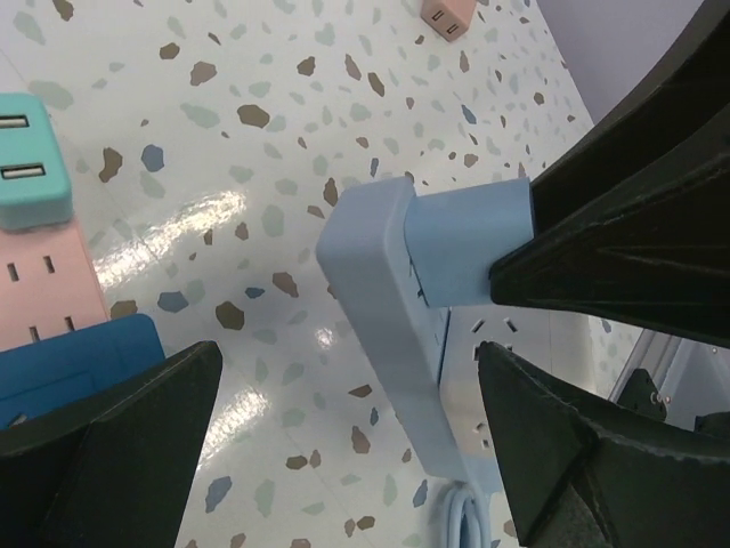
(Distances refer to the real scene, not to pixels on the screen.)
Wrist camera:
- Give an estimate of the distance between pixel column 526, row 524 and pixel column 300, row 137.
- 266 millimetres
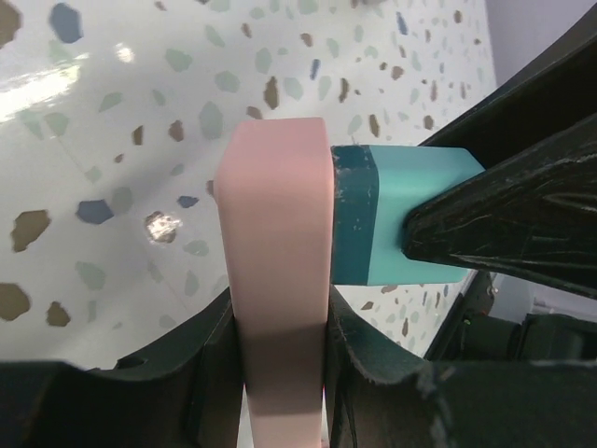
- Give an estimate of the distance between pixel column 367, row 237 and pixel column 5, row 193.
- 145 millimetres
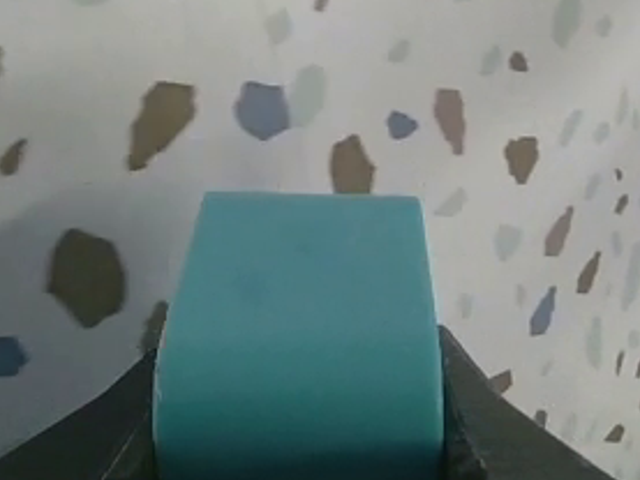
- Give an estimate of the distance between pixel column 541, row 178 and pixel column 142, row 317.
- 150 millimetres
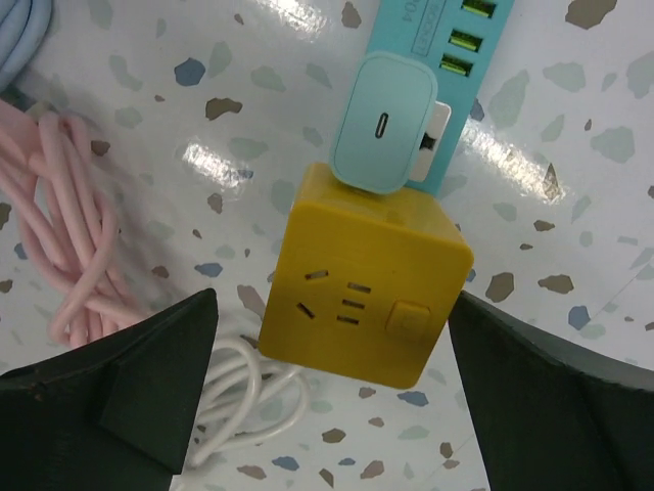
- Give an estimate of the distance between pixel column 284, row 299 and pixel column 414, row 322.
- 43 millimetres
